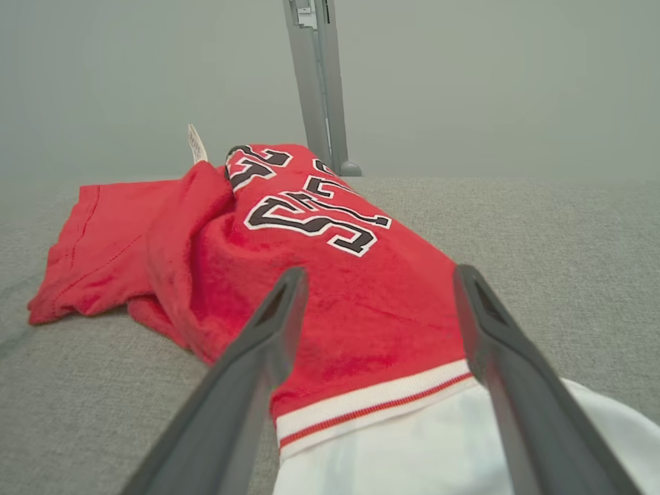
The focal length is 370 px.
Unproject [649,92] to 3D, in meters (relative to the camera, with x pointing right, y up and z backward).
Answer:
(0.437, 0.214, -0.449)

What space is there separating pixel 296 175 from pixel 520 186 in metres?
0.210

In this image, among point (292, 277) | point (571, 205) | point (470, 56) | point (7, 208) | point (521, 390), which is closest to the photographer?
point (521, 390)

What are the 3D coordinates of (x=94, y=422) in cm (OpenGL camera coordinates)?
(-11.1, -8.3, -18.0)

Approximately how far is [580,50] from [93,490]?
62.9cm

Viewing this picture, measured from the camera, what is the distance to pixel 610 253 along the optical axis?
22.8 cm

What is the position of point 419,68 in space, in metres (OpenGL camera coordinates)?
(0.127, 0.256, -0.508)

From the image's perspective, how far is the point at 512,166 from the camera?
0.560 m

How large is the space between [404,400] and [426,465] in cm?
2.4

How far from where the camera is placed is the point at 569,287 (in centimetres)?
20.7

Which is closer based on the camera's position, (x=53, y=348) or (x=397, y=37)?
(x=53, y=348)

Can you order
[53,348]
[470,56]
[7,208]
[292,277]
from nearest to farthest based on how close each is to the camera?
[292,277] < [53,348] < [7,208] < [470,56]

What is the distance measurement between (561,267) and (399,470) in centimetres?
17.0

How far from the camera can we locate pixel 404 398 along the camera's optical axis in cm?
14.2

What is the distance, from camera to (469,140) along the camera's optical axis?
554mm

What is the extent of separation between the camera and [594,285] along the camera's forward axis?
20.7 cm

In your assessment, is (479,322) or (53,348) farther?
(53,348)

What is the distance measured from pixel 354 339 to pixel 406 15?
0.472m

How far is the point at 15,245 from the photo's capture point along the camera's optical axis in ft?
1.016

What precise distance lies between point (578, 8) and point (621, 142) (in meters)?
0.206

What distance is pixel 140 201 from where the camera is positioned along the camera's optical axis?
0.336 metres

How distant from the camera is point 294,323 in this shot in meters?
0.097

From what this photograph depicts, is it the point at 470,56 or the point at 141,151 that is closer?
the point at 470,56
